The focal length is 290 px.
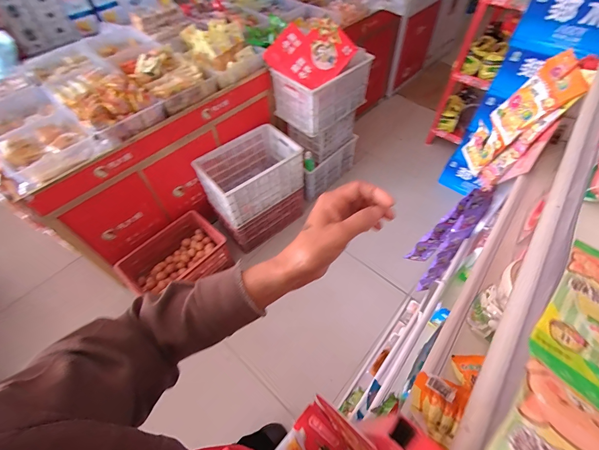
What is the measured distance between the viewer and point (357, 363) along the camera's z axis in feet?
4.550

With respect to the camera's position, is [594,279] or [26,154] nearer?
[594,279]

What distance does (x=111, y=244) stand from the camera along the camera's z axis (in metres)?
1.406

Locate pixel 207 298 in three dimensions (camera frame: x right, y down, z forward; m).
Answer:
(-0.102, 0.081, 0.324)

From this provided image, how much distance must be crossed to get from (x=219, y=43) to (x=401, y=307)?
61.03 inches

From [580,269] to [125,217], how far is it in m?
1.539

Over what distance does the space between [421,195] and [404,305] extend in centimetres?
120.8

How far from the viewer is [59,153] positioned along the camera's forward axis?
1105mm

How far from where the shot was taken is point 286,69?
1.383 metres

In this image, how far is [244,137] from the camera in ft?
5.062

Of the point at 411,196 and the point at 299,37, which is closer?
the point at 299,37

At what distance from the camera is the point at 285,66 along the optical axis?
1.372 m

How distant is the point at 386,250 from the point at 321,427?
7.750ft

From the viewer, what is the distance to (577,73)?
520 millimetres

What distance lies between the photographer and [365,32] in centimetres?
187.4

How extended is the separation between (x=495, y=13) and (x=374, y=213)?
7.485 ft

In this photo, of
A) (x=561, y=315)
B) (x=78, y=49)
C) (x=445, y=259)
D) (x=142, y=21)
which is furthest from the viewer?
(x=78, y=49)

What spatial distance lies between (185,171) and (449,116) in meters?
1.794

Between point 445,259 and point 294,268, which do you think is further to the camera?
point 445,259

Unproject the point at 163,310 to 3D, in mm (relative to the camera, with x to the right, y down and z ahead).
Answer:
(-155, 97, 335)

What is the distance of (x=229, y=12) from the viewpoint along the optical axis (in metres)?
1.656

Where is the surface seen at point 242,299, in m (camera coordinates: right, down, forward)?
(-0.063, 0.083, 0.325)

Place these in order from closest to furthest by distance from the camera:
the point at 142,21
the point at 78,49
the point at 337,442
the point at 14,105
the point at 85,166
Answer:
the point at 337,442, the point at 85,166, the point at 14,105, the point at 142,21, the point at 78,49
